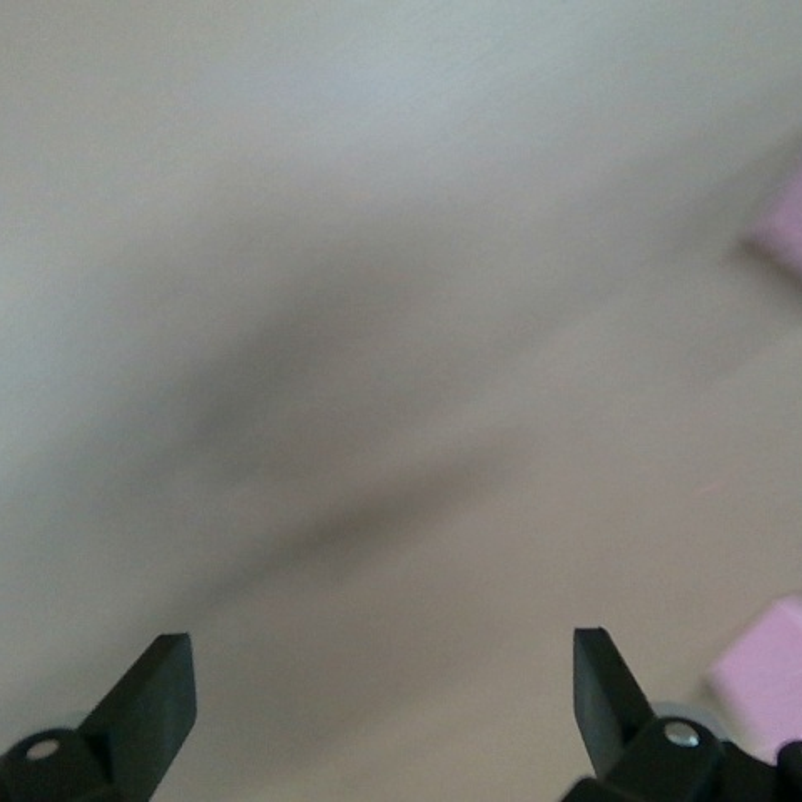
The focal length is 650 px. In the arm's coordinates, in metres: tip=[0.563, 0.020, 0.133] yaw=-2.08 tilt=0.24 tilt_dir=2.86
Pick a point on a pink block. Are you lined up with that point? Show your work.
Pink block: at (797, 677)
Where the gripper would land: (383, 431)
Error right in the picture ≈ 0.199 m
Error up in the picture ≈ -0.125 m
Picture right, in the arm's axes = (cos(yaw), sin(yaw)) = (cos(-2.08), sin(-2.08)) = (-0.487, -0.873)
Picture up, in the arm's axes = (-sin(yaw), cos(yaw)) = (0.873, -0.487)
Move = error right × picture right + error up × picture up = 0.199 × (-0.487, -0.873) + (-0.125) × (0.873, -0.487) = (-0.206, -0.113) m
New position = tip + move = (0.563, 0.020) + (-0.206, -0.113) = (0.357, -0.093) m
Distance to move = √((-0.206)² + (-0.113)²) = 0.235 m
Lined up (within 0.02 m)? 0.235 ≥ 0.02, so no
